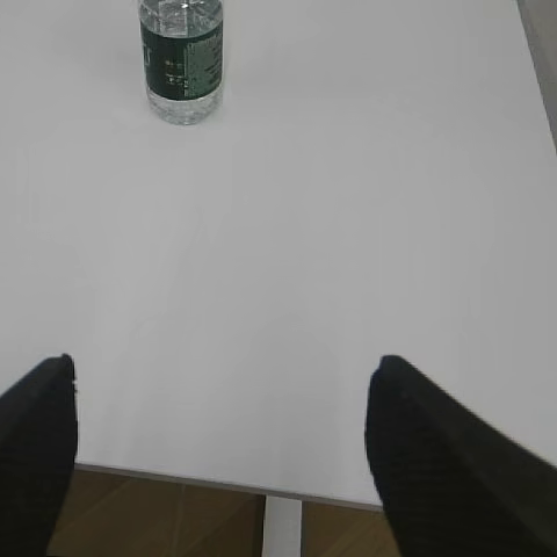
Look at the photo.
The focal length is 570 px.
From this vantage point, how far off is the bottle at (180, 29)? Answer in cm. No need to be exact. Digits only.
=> 38
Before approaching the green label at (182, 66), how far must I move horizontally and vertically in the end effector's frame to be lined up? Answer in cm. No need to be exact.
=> left by 2; up by 3
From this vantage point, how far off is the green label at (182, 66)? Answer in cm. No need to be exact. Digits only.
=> 41
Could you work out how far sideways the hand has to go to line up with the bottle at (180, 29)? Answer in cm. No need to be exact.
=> left by 2
